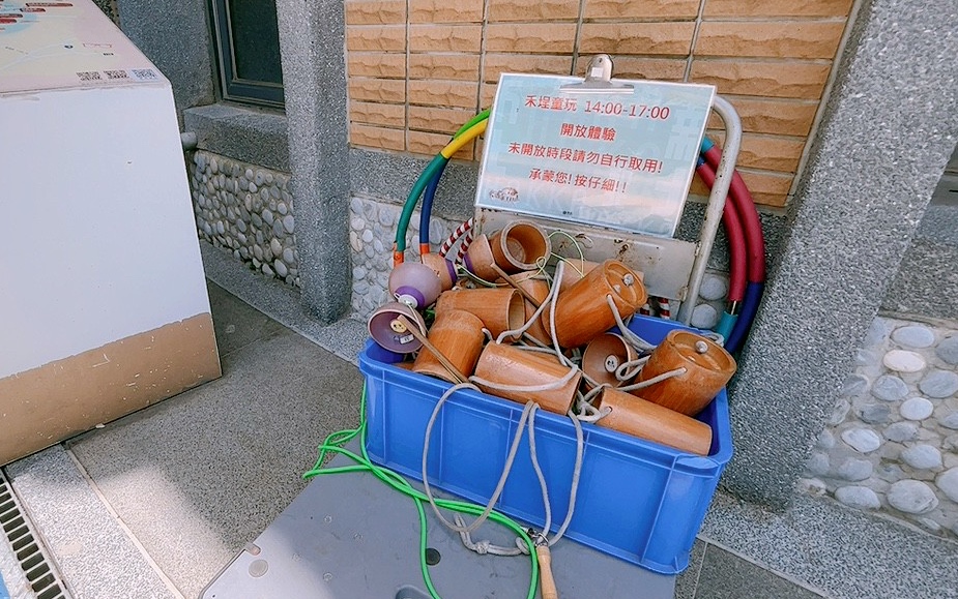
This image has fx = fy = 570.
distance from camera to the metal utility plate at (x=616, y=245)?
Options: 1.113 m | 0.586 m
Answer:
1.113 m
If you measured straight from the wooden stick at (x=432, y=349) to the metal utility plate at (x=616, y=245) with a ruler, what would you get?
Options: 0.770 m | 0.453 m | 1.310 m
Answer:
0.453 m
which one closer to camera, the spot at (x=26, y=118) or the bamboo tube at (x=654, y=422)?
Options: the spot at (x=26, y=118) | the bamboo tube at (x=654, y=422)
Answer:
the bamboo tube at (x=654, y=422)
